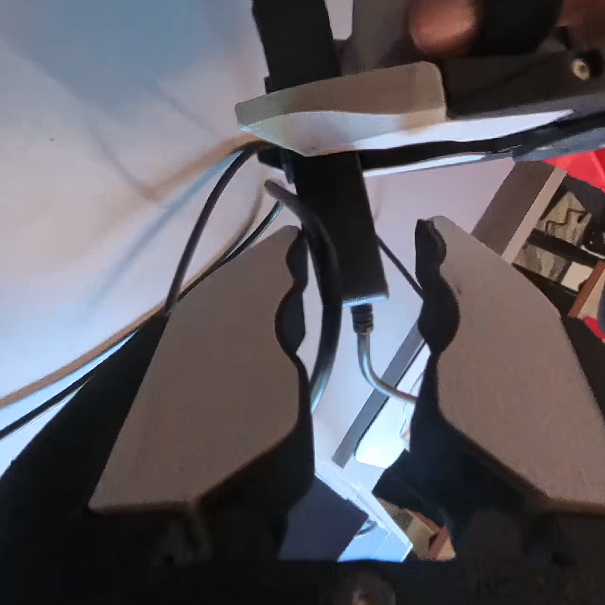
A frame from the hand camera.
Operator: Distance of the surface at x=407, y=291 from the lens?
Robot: That's 46.3 centimeters.
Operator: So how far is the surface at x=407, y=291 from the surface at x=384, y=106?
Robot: About 35.8 centimeters.
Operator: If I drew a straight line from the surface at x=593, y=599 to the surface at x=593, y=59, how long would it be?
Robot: About 12.1 centimeters apart.
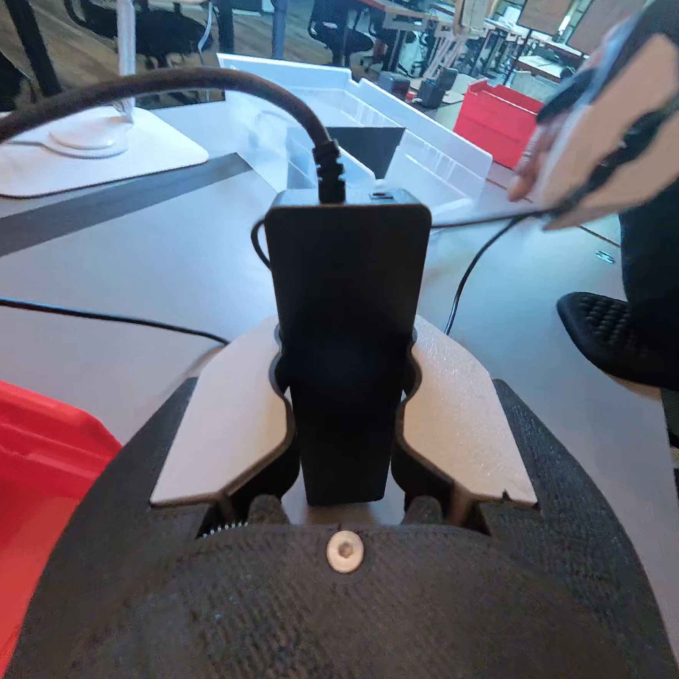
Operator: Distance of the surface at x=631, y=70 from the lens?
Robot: That's 15.0 centimeters.
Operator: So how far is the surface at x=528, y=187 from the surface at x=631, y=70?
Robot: About 6.6 centimeters.
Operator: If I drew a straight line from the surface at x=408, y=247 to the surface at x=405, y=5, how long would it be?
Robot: About 405.0 centimeters apart.
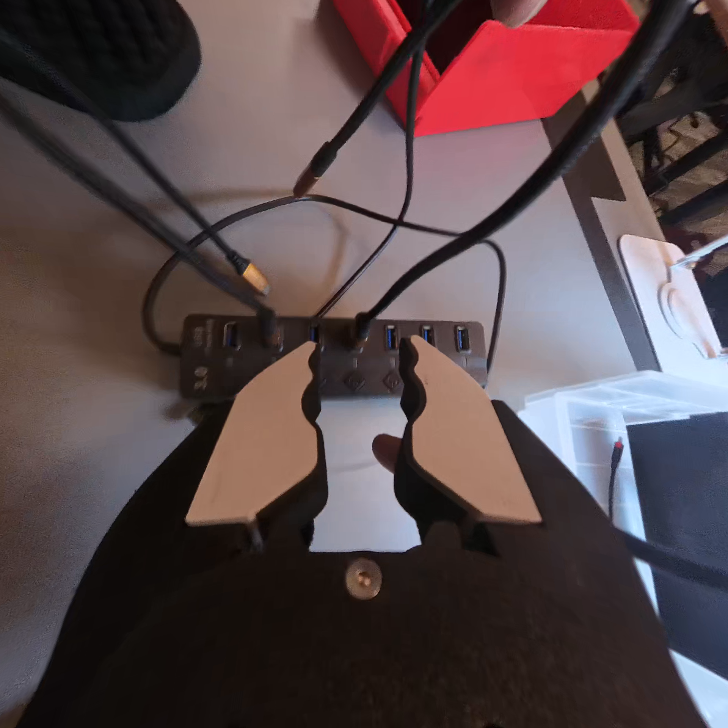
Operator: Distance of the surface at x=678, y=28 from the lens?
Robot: That's 119.5 centimeters.
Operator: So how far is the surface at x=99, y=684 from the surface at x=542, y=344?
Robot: About 34.7 centimeters.
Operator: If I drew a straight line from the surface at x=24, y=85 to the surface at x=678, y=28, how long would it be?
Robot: About 209.5 centimeters apart.
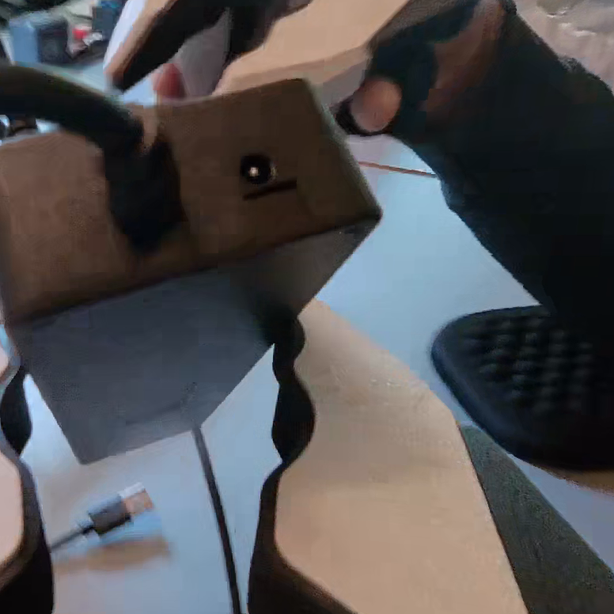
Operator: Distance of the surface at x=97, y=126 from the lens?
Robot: That's 6.0 centimeters.
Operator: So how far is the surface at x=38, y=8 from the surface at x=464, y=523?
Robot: About 463.9 centimeters.
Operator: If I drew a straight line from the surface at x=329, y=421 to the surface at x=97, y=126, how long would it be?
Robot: About 5.4 centimeters apart.
